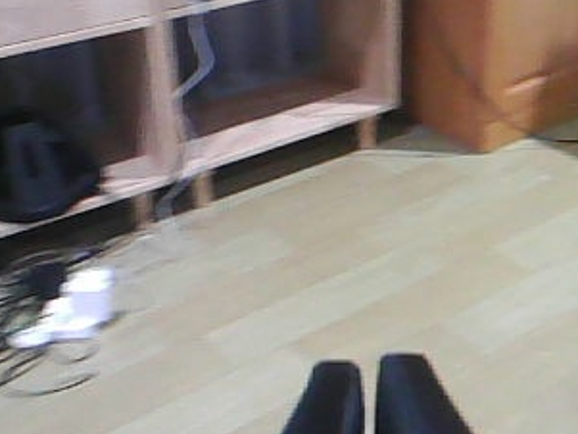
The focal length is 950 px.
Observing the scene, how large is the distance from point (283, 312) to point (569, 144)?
0.917 meters

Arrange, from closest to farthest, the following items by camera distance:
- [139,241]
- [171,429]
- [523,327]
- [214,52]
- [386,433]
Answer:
[386,433], [171,429], [523,327], [139,241], [214,52]

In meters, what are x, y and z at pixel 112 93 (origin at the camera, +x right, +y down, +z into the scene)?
(-0.373, -0.264, 2.060)

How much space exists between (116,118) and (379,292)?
73.5 cm

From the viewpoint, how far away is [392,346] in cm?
161.2

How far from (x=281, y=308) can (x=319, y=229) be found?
274mm

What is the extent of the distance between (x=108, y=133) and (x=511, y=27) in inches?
36.41

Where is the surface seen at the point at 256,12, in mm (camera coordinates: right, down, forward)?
(-78, -499, 2317)

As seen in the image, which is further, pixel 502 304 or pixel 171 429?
pixel 502 304

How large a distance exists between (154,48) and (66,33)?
17.7 centimetres

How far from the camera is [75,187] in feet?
6.075

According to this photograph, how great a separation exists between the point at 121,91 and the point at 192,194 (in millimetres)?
265

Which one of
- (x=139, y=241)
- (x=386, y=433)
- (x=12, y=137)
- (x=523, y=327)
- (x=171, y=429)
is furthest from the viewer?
(x=139, y=241)

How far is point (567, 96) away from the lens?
2.310 metres

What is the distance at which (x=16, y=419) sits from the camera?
1526 mm

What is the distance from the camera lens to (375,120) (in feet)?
7.874

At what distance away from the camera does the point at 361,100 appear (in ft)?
7.326

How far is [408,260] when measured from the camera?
6.035ft

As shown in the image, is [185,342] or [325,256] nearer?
[185,342]

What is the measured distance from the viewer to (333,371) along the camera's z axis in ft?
0.374

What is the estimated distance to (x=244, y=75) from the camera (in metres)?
2.376

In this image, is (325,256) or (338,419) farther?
(325,256)

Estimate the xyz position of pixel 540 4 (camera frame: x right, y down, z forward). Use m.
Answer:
(0.574, -0.485, 2.120)
